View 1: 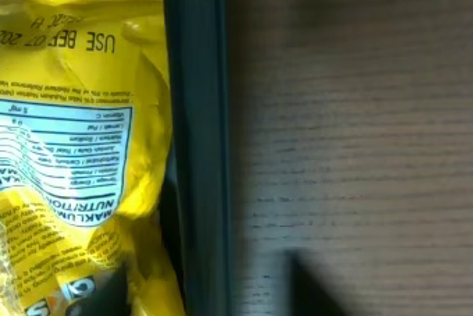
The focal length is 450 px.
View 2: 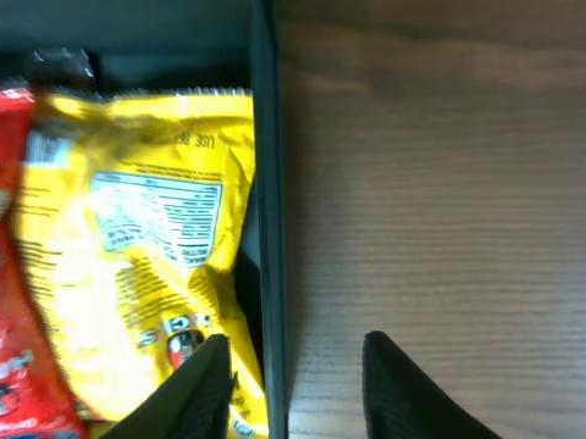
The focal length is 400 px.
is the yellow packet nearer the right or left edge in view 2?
left
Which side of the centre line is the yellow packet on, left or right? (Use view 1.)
left
